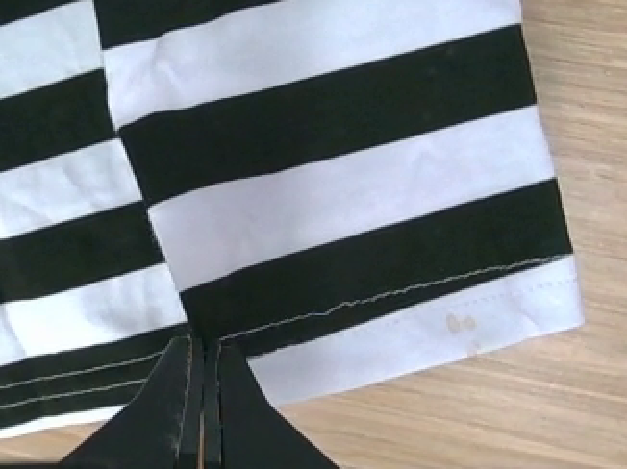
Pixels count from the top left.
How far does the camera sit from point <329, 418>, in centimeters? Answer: ~22.6 centimeters
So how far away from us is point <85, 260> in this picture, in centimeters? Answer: ~21.2 centimeters
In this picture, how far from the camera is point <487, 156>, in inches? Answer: ~7.8 inches
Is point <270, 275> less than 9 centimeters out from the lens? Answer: No
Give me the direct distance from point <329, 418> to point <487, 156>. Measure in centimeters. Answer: ~8.9 centimeters
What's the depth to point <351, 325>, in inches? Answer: ~8.0 inches
